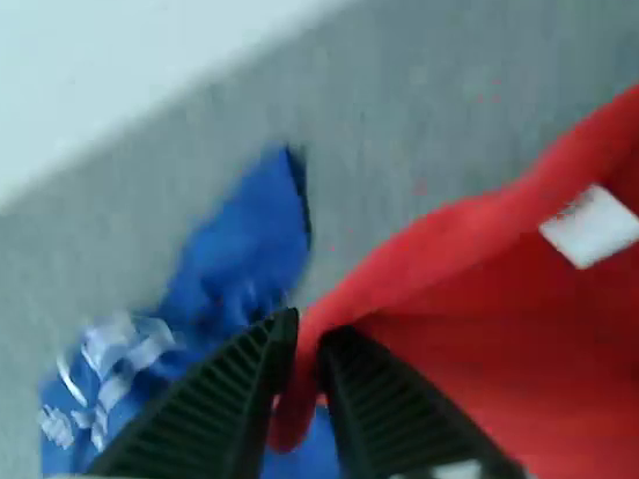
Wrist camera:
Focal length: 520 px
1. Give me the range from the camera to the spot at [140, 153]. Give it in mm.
505mm.
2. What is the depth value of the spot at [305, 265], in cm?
Close to 36.3cm.
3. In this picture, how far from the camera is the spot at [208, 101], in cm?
48.9cm from the camera.
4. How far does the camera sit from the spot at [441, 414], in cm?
The spot at [441, 414] sits about 9.2cm away.
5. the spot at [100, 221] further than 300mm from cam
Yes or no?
yes
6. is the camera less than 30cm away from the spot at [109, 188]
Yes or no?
no
